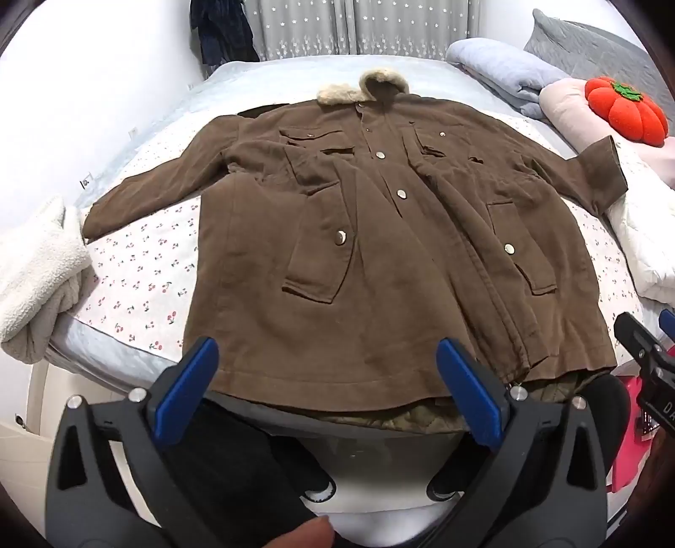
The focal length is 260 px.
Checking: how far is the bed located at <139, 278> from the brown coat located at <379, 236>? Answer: 34.4 cm.
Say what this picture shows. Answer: A garment is laid out flat on a bed in a bedroom, with black gripper jaws in the foreground.
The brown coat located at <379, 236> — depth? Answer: 25.1 cm.
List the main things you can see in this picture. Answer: There is a coat, a bed with bedding and pillows, a tomato- or pumpkin-shaped cushion, a fleecy blanket, a curtain and gripper jaws with blue pads.
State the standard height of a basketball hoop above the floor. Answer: 10 feet (about 3.05 m)
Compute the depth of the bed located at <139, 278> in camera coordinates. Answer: 31.6 cm.
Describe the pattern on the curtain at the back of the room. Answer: Small light motifs on grey
